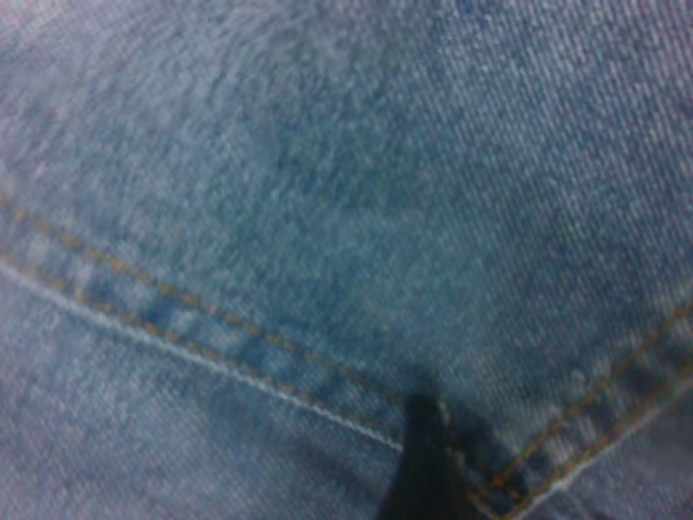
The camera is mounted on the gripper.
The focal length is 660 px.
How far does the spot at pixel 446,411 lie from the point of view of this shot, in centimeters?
about 12.1cm

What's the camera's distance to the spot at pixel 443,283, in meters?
about 0.117m

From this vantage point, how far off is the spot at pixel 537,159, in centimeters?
about 11.1cm

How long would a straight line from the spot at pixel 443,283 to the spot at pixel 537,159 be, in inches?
about 1.0in

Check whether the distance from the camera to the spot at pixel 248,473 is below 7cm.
nope

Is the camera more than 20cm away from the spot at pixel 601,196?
nope

